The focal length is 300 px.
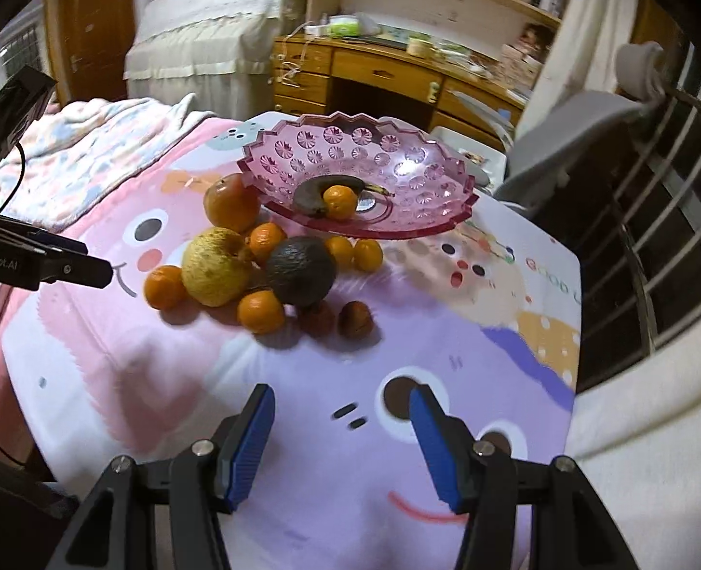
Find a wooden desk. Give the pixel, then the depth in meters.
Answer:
(389,76), 0.982 meters

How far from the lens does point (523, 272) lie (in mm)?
349

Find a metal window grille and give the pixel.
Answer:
(654, 213)

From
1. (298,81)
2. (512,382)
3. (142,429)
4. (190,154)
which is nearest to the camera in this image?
(142,429)

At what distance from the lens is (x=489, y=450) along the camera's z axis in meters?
0.07

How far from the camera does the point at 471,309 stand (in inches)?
11.76

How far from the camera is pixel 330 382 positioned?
0.24m

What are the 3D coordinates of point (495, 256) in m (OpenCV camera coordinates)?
(0.192, -0.041, 0.356)

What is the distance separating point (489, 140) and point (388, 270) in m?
0.99

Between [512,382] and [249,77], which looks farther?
[249,77]

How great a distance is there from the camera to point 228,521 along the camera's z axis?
15.5cm

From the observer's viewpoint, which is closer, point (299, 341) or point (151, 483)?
point (151, 483)

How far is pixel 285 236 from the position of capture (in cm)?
27.7

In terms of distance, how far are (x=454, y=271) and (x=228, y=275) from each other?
241 mm

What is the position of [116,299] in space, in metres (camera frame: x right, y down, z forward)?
(-0.256, 0.009, 0.249)

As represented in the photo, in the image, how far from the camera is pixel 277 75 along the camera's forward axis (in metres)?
1.17

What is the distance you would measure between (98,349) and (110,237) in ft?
0.56

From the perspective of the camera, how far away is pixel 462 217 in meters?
0.28

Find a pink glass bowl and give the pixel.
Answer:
(389, 149)

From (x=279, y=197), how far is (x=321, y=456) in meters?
0.26
